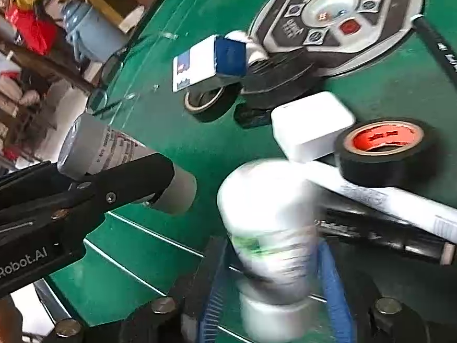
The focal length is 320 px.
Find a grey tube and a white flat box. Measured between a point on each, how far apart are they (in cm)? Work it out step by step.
Grey tube: pixel (104, 149), depth ~ 13.8 cm
White flat box: pixel (311, 125), depth ~ 20.7 cm
Gap in the image plane ~ 10.6 cm
Depth gap = 20.7 - 13.8 = 6.9 cm
Distance = sqrt(gap in the image plane**2 + depth gap**2) = sqrt(10.6**2 + 6.9**2) = 12.6 cm
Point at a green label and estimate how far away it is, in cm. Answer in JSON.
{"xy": [271, 230], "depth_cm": 10.6}
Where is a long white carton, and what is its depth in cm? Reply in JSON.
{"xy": [407, 206], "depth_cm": 15.2}
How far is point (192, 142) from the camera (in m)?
0.310
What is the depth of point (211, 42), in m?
0.246
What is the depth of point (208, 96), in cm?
31.1
